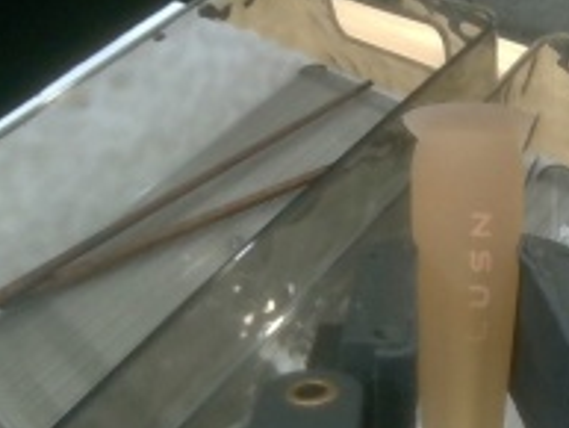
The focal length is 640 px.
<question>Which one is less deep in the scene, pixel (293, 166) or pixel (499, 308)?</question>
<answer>pixel (499, 308)</answer>
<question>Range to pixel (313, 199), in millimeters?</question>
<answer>235 mm</answer>
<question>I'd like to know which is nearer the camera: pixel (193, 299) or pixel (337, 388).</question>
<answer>pixel (337, 388)</answer>
